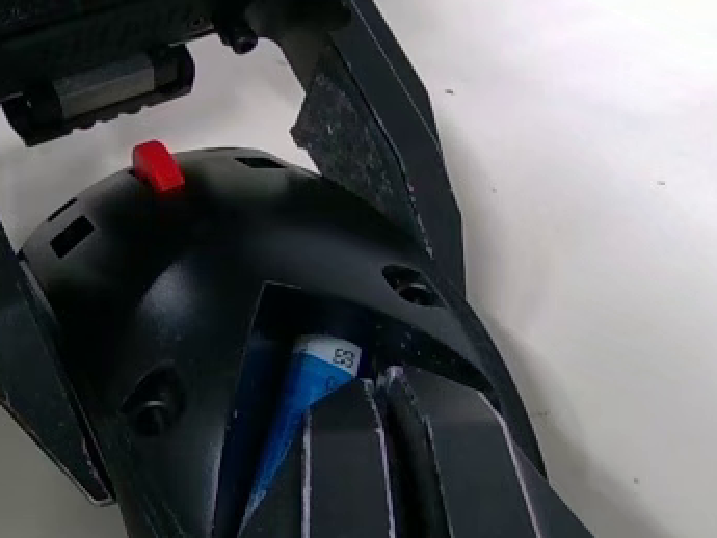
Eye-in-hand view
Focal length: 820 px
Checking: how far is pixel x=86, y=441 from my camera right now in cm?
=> 11.1
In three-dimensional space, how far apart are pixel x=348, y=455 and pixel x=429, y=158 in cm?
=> 7.9
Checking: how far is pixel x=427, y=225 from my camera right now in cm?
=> 13.7
